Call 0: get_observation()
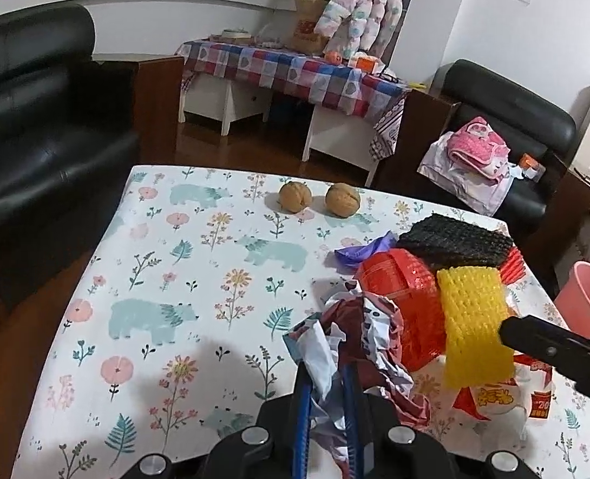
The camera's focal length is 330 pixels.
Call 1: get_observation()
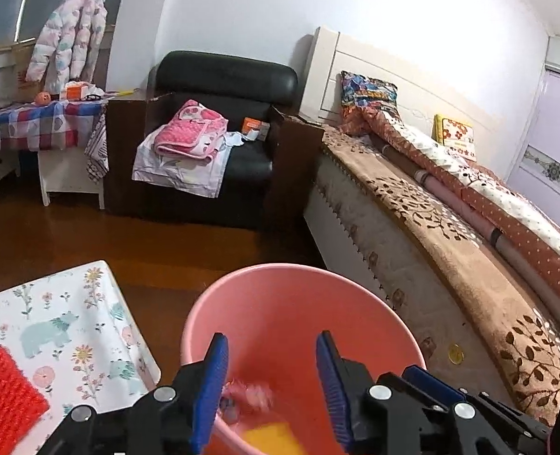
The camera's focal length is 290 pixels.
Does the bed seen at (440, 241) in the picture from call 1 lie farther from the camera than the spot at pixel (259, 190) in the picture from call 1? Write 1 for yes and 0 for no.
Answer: 0
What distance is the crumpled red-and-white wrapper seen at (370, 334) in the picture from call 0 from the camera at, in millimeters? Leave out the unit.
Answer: 128
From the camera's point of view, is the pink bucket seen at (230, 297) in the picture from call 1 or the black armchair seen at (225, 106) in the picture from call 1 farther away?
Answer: black armchair
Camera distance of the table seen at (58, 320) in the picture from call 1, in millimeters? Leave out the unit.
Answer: 208
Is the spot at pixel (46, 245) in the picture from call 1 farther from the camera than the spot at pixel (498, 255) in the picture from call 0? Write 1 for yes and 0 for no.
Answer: 1
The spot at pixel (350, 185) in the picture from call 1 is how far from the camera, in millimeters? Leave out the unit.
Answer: 982
